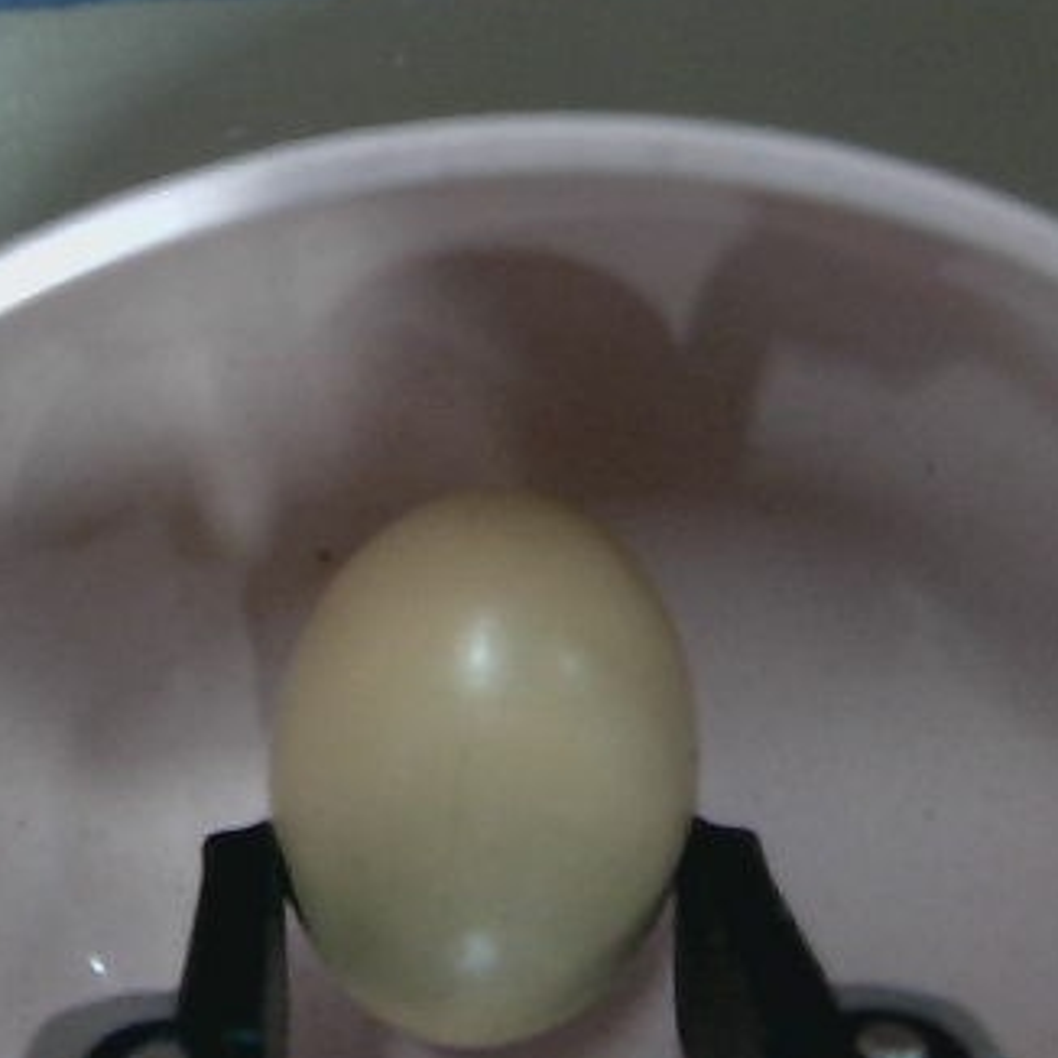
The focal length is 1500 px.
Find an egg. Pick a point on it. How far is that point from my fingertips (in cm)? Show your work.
Where the fingertips would meet: pixel (476, 925), depth ≈ 16.0 cm
Egg: pixel (485, 735), depth ≈ 12.9 cm
Forward = object depth - fingertip depth = 12.9 - 16.0 = -3.1 cm
Right of the fingertips ≈ -0.2 cm
Down from the fingertips ≈ -2.7 cm
Distance = √(forward² + right² + down²) = √((-3.1)² + (-0.2)² + (-2.7)²) = 4.1 cm
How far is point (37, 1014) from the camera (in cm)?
16.2
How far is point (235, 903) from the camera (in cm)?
12.9
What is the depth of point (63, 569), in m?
0.152
